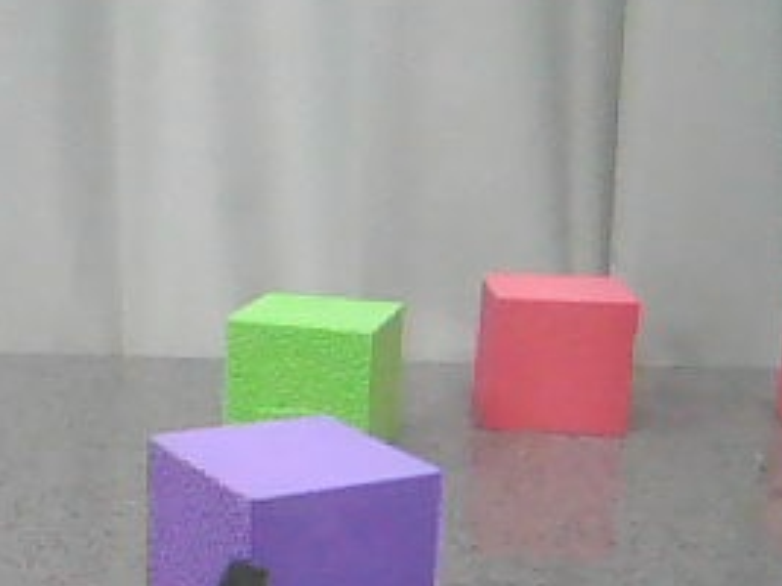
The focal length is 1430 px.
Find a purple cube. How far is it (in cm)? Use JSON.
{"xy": [306, 499], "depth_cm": 36.5}
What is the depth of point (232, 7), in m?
0.72
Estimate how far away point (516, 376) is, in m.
0.64
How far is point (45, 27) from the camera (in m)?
0.72
